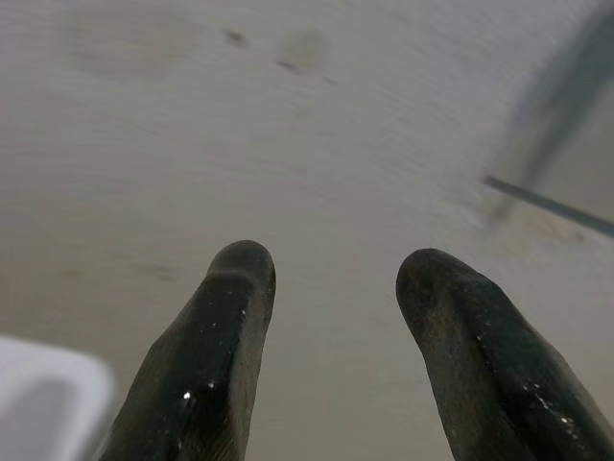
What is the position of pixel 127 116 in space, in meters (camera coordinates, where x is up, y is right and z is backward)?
(0.069, -0.112, -0.239)

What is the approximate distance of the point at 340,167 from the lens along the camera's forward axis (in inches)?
10.04

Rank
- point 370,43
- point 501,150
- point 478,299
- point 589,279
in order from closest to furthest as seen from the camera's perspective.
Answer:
point 478,299 < point 370,43 < point 501,150 < point 589,279

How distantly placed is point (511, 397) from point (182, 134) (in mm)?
232

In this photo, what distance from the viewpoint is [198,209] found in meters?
0.268

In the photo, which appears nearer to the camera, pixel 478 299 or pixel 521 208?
pixel 478 299

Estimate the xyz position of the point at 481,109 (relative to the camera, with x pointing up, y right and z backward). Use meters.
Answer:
(0.073, 0.104, -0.237)

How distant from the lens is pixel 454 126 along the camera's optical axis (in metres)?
0.242

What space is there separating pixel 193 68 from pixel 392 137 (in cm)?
12.7

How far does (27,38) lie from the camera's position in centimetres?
22.0

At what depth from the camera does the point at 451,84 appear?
0.230m

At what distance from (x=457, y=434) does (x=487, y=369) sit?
0.76 inches

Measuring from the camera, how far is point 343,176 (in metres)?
0.258

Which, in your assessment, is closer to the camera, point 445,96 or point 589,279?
point 445,96

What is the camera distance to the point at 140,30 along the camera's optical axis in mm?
218

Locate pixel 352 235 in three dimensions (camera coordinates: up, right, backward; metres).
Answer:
(-0.004, 0.030, -0.279)

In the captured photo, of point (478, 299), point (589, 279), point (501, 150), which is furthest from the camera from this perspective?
point (589, 279)

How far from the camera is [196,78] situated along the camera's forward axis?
22.9 cm

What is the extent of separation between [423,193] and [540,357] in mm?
212

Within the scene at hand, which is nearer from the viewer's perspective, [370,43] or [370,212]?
[370,43]

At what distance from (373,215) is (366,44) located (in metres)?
0.108

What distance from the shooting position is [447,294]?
0.256 feet
